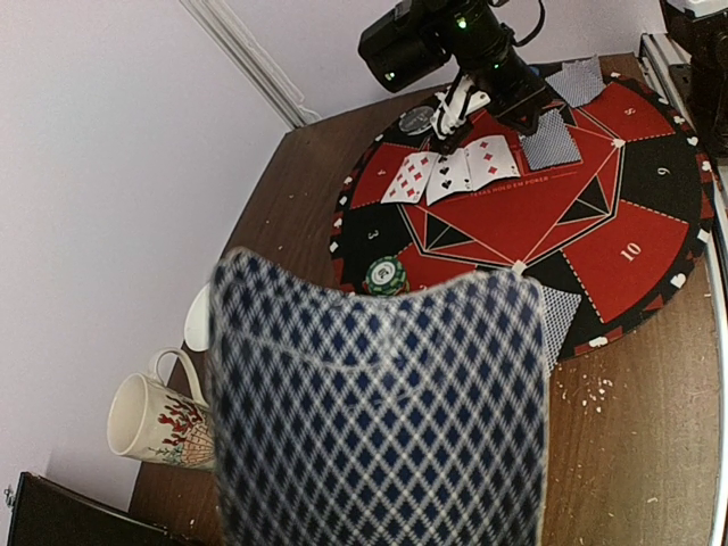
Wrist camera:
### Which is closer to the camera if you compare the spot at pixel <590, 402> and the spot at pixel <43, 240>?
The spot at pixel <590, 402>.

### camera distance: the spot at pixel <620, 462> less than the spot at pixel <585, 400>?
Yes.

### which one is more distant the spot at pixel <381, 180> or the spot at pixel <695, 315>
The spot at pixel <381, 180>.

### Range to the spot at pixel <573, 429>? Roughly is fine.
26 cm.

### For the log: distance between the spot at pixel <381, 180> and the spot at pixel <590, 402>? Roughly is fine.
39 cm.

